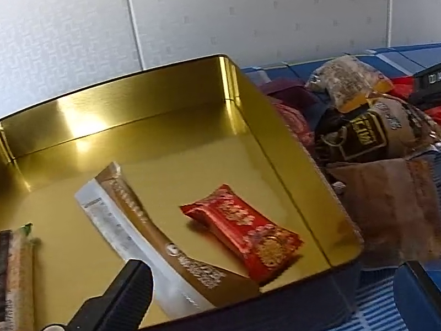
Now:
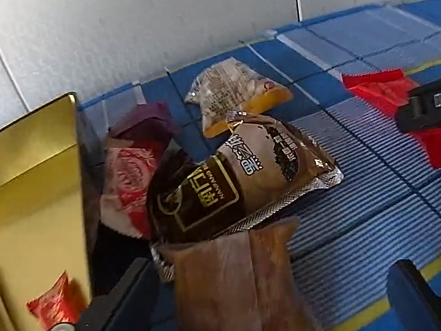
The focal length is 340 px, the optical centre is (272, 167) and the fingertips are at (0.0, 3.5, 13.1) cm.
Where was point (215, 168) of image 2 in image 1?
[370, 119]
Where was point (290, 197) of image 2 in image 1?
[418, 151]
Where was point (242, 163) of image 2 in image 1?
[388, 120]
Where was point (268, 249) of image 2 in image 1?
[419, 171]
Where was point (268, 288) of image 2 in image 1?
[423, 193]
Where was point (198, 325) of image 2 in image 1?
[376, 211]
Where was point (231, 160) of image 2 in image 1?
[381, 116]
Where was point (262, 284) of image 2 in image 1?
[418, 191]
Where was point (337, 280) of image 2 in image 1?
out of view
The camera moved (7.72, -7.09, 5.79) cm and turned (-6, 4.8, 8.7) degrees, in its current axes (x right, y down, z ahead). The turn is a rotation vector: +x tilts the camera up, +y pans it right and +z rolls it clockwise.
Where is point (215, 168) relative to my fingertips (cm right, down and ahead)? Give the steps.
Same point in image 1: (370, 119)
Lens distortion: small
Without the rotation = (370, 119) rotated by (6, -4.8, -8.7) degrees = (331, 71)
Parallax in x = 331 − 215 = 116 px
Pixels from centre = 331 − 272 = 59 px
Depth = (focal length × move right − pixels from centre × move ahead) ÷ parallax = (340 × 7.72 − 59 × 5.79) ÷ 116 = (2624.8 − 341.61) ÷ 116 = 2283.19 ÷ 116 = 19.7 cm
Right of the camera = (x − centre x) × depth ÷ focal length = (215 − 272) × 19.7 ÷ 340 = -3.3 cm
Down from the camera = (y − centre y) × depth ÷ focal length = (168 − 167) × 19.7 ÷ 340 = 0.1 cm
From the fingertips = (right, down, depth) − fingertips = (-3.3, 0.1, 19.7) − (0.0, 3.5, 13.1) = (-3.3, -3.4, 6.6) cm
Would the fingertips close on that exact spot? no
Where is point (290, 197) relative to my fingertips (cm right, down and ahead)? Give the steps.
Same point in image 1: (418, 151)
Lens distortion: large, but it mostly cancels out here
Without the rotation = (418, 151) rotated by (6, -4.8, -8.7) degrees = (381, 97)
Parallax in y = 97 − 197 = -100 px
Pixels from centre = 97 − 167 = -70 px
Depth = (focal length × move down − pixels from centre × move ahead) ÷ parallax = (340 × (-7.09) − (-70) × 5.79) ÷ (-100) = (-2410.6 − (-405.3)) ÷ (-100) = -2005.3 ÷ (-100) = 20.1 cm
Right of the camera = (x − centre x) × depth ÷ focal length = (290 − 272) × 20.1 ÷ 340 = 1.1 cm
Down from the camera = (y − centre y) × depth ÷ focal length = (197 − 167) × 20.1 ÷ 340 = 1.8 cm
From the fingertips = (right, down, depth) − fingertips = (1.1, 1.8, 20.1) − (0.0, 3.5, 13.1) = (1.1, -1.7, 7.0) cm
Would the fingertips close on that exact spot? no
